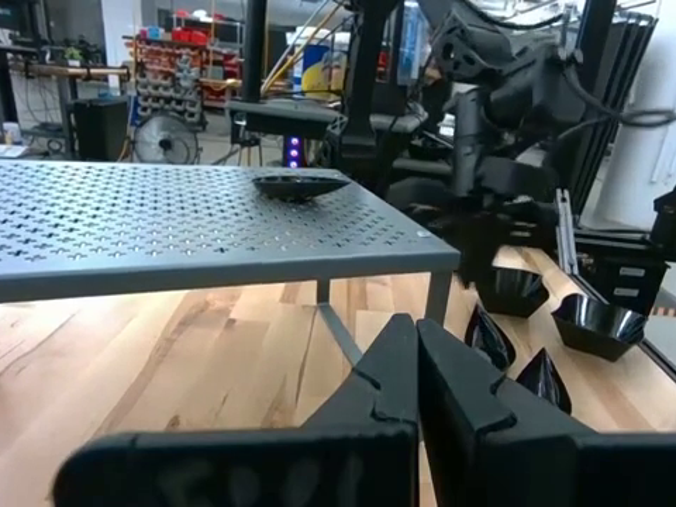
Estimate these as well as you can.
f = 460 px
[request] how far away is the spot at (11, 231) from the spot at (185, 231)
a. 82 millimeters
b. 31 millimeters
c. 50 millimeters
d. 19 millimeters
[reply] a
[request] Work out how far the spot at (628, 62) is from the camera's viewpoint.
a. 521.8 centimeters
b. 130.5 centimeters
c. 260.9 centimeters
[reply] c
